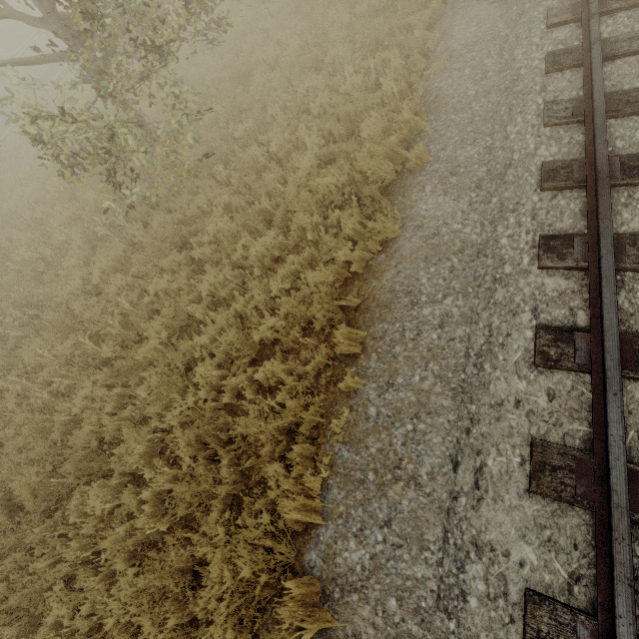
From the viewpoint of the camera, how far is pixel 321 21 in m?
7.58

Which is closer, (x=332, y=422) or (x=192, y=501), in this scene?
(x=332, y=422)

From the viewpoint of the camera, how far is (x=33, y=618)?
425 cm

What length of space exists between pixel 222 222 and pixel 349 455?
444 cm

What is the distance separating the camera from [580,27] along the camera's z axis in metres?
4.46

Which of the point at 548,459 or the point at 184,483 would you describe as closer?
the point at 548,459

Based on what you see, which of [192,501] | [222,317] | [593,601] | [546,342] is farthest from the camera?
[222,317]

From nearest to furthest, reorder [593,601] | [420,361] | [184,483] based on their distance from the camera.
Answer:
[593,601] < [420,361] < [184,483]

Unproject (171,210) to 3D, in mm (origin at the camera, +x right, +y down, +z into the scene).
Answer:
(-3491, -2574, 7523)

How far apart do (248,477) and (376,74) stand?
26.0ft

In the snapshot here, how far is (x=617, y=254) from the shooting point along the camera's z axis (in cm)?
297

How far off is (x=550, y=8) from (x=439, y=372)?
593 centimetres

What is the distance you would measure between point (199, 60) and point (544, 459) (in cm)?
1324

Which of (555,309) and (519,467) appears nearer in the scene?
(519,467)

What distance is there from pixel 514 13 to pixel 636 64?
245cm

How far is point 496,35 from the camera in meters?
5.25

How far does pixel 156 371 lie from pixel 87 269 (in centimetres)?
404

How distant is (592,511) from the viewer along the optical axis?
2320mm

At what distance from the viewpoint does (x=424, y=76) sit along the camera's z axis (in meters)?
5.90

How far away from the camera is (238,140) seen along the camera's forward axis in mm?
7809

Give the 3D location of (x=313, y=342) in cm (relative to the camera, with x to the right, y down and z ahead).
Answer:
(-9, 34, 456)

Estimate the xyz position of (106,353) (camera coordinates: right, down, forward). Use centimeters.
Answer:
(-359, 58, 538)

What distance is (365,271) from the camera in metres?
4.66
